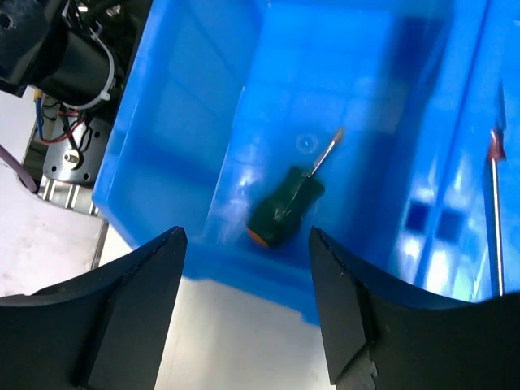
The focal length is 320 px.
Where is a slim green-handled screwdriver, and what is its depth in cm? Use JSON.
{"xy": [275, 219], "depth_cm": 22.8}
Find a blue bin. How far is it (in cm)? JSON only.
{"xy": [242, 87], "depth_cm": 26.1}
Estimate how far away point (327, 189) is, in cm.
23.4
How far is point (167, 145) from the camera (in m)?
0.190
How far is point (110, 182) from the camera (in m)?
0.159
